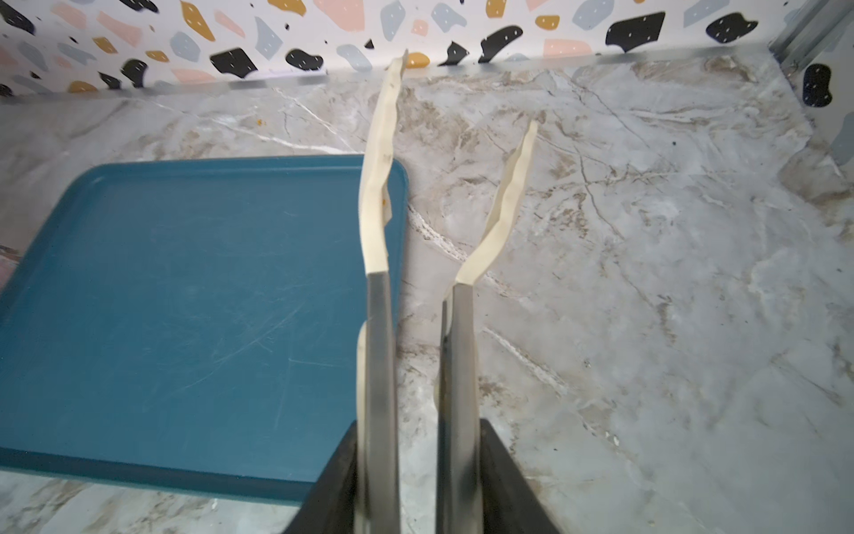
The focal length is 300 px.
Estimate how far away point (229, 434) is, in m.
0.219
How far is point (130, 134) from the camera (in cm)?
37.3
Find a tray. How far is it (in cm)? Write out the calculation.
Location: (185, 301)
Endpoints: (183, 161), (183, 491)
Size in pixels = 491 − 161 = 330 px
Physical size ≈ 29.4 cm
Depth = focal length × physical size ÷ size in pixels = 300 × 29.4 ÷ 330 = 26.7 cm
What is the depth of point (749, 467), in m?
0.184
